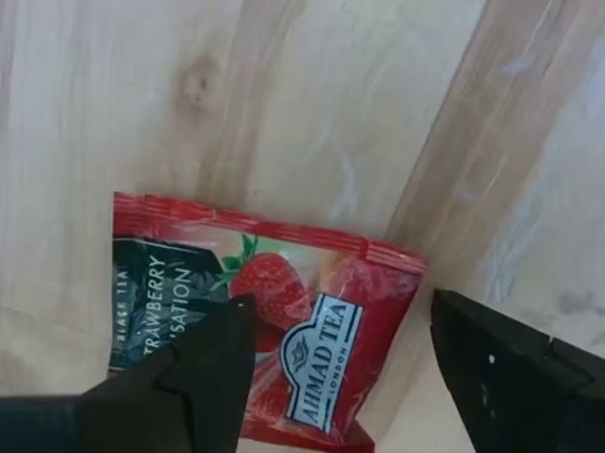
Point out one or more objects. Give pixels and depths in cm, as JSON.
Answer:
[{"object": "red tea sachet", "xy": [261, 313], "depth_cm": 10.1}]

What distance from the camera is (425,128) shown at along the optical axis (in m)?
0.091

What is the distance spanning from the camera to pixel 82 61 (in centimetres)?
8.7

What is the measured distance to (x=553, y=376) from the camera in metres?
0.060

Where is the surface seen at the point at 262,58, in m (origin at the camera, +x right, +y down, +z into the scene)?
(-0.008, -0.035, 0.086)

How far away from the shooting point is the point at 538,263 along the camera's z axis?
10.2cm

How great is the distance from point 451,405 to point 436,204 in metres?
0.062

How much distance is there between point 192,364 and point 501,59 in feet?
0.279

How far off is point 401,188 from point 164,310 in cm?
6.6

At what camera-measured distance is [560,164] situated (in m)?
0.093

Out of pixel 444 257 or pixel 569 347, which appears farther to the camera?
pixel 444 257

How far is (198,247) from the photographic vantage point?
0.099m

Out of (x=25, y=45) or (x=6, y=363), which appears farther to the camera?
(x=6, y=363)

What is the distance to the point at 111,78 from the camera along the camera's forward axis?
0.088 m

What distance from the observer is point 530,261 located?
4.00 inches

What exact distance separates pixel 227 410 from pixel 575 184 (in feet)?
0.301

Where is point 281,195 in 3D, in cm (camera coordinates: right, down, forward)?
(-0.5, -0.7, 9.7)
